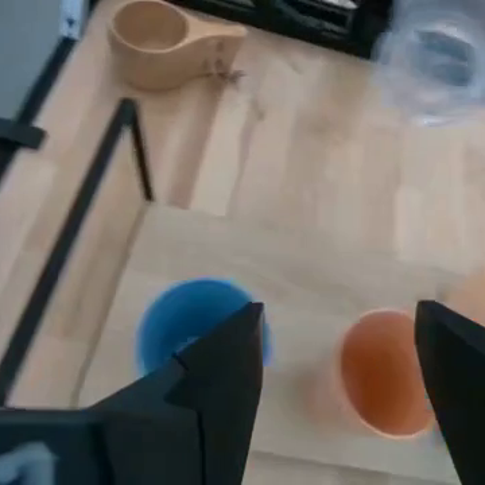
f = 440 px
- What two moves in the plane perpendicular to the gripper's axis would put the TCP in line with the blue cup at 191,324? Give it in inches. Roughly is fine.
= left by 4, down by 5
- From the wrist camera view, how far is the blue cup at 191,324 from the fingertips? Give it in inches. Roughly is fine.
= 10
